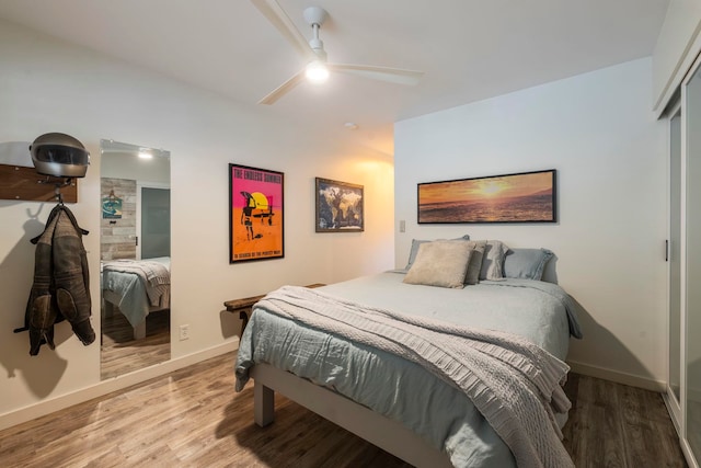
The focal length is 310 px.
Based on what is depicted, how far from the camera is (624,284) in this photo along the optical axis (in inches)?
93.8

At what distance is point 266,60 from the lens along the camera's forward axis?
7.61ft

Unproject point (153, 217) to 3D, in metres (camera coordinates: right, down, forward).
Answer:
(-1.60, -0.13, 2.55)

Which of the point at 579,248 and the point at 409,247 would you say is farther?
the point at 409,247

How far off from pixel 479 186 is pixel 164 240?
113 inches

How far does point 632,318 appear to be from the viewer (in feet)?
7.73

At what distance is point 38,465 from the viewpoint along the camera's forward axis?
5.21 feet

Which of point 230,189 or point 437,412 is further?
point 230,189

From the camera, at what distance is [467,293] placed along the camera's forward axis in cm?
212

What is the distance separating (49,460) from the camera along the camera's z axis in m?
1.61

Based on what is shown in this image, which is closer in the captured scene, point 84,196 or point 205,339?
point 84,196

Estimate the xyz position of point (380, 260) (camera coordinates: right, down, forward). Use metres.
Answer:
(0.49, 0.43, 5.09)

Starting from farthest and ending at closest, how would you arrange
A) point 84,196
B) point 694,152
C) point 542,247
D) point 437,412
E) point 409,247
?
point 409,247 → point 542,247 → point 84,196 → point 694,152 → point 437,412

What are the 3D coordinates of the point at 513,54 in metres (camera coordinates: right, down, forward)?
(1.18, -1.30, 2.26)

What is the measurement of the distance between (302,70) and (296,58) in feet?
1.89

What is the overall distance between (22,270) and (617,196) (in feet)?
13.6

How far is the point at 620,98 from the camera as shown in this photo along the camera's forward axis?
94.1 inches

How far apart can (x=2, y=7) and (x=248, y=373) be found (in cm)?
253

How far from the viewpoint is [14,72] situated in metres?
1.92

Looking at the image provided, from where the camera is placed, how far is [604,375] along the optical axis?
2449 millimetres

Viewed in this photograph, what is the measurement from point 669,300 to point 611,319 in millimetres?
392

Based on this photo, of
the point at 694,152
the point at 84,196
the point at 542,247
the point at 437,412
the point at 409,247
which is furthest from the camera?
the point at 409,247

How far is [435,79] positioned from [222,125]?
1969 mm
